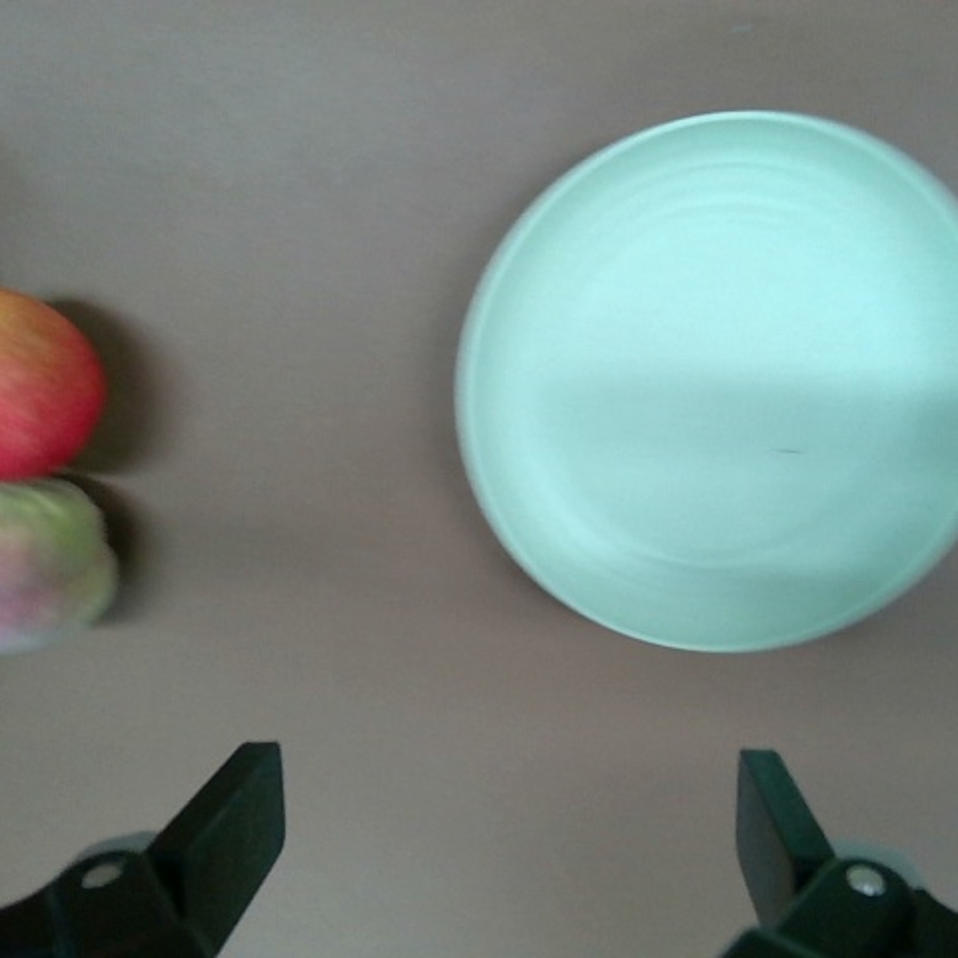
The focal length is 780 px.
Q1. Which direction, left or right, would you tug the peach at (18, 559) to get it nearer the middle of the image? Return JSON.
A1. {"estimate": "right"}

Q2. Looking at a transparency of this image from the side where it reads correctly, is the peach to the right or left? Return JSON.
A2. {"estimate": "left"}

